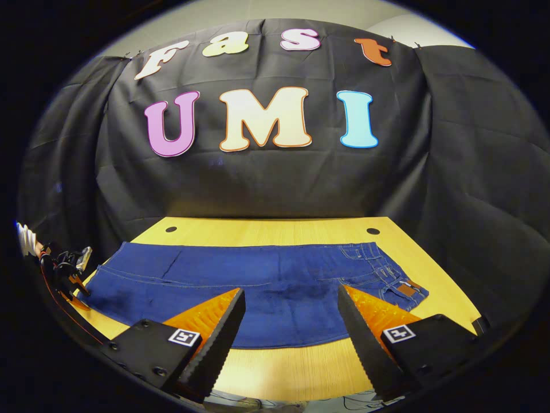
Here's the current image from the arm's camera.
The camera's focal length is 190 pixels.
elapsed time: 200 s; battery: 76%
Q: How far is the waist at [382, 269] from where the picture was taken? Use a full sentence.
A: Looking through the camera, the waist at [382, 269] is about 38.2 centimeters away.
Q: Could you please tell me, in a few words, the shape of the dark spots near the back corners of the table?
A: Round
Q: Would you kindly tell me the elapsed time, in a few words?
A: 200 s
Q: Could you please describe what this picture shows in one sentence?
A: A fisheye view shows two gripper fingers in front of a pair of blue jeans laid on a light wooden table, with a black curtain behind it bearing colorful letters that spell "Fast UMI".
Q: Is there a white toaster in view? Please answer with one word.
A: No
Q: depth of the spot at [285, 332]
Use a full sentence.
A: From where the picture was taken, the spot at [285, 332] is about 25.1 centimeters away.
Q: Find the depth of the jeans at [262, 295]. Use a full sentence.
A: The distance from the camera to the jeans at [262, 295] comes out to 35.2 centimeters.
